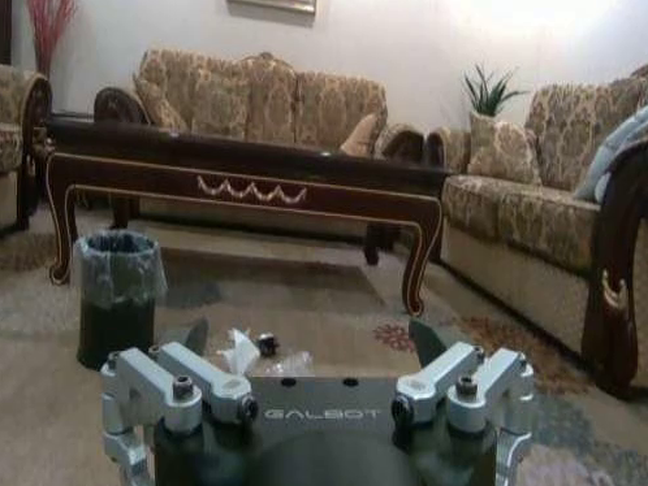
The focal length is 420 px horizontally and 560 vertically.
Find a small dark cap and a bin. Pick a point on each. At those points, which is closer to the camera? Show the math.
Small dark cap: at (267, 345), depth ≈ 135.0 cm
Bin: at (117, 296), depth ≈ 115.8 cm
Depths: 115.8 < 135.0
Closer to the camera: bin
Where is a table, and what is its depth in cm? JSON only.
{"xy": [245, 177], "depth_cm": 172.8}
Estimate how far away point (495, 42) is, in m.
3.81
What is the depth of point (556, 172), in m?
2.39
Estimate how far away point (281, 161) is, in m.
1.73
